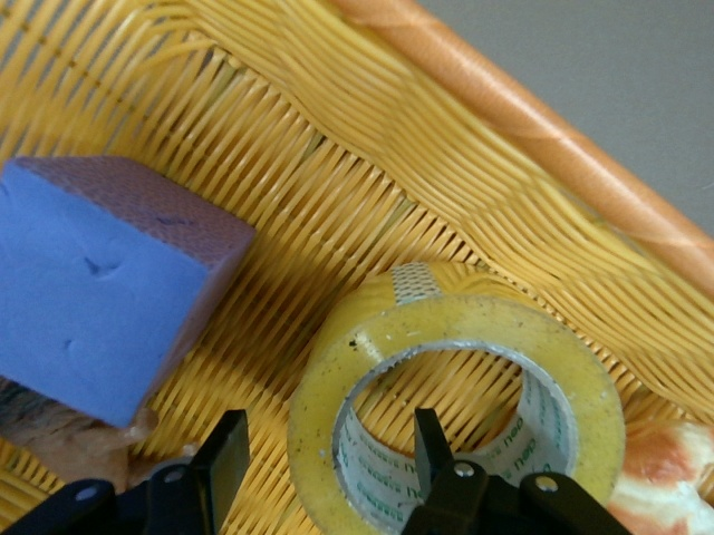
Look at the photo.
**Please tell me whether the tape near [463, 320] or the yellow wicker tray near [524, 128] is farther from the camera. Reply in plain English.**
The tape is more distant.

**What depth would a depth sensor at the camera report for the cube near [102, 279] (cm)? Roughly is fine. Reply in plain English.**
Its depth is about 12 cm.

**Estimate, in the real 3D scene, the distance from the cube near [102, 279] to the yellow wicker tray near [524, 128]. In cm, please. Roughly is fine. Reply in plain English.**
roughly 12 cm

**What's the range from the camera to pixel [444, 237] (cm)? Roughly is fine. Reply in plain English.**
17 cm, roughly.

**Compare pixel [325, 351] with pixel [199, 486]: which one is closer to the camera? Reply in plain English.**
Pixel [199, 486], it seems.

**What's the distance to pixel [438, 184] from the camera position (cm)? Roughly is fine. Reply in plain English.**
About 15 cm.

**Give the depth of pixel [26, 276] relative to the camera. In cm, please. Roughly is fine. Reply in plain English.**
12 cm from the camera.

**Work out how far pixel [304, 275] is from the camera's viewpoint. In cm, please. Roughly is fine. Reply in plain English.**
It's roughly 18 cm from the lens.

